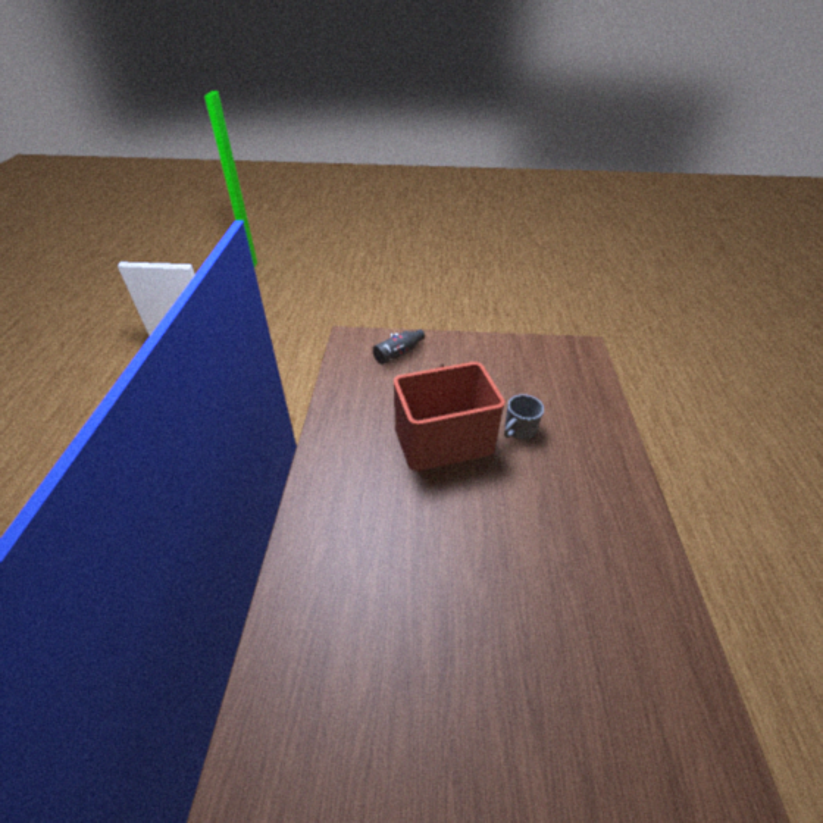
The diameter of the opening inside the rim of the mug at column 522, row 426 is 73 millimeters.
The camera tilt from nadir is 45°.
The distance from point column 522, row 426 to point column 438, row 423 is 229 millimeters.
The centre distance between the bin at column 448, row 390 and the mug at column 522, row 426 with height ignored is 184 millimeters.
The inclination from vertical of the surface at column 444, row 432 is 0°.
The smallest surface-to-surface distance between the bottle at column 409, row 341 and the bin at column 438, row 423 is 202 millimeters.
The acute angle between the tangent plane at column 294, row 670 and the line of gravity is 90°.
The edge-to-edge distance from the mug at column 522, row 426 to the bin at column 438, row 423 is 19 millimeters.
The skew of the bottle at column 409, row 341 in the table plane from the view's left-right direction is 40°.
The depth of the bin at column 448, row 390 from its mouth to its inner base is 140 millimeters.
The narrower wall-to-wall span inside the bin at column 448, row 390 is 133 millimeters.
